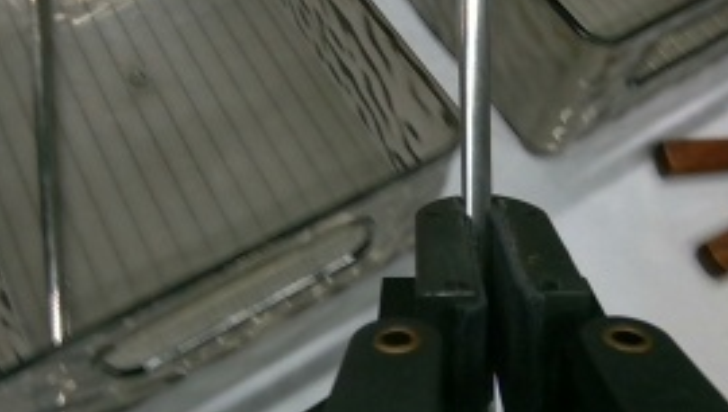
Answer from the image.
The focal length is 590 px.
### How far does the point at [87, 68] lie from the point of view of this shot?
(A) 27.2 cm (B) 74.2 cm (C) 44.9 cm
A

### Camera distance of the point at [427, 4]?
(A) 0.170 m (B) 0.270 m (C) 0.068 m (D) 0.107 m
B

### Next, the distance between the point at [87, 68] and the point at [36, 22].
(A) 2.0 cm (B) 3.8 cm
B

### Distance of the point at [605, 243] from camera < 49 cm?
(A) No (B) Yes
B

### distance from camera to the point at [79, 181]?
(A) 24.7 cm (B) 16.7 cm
A

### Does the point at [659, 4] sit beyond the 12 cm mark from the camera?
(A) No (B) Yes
B

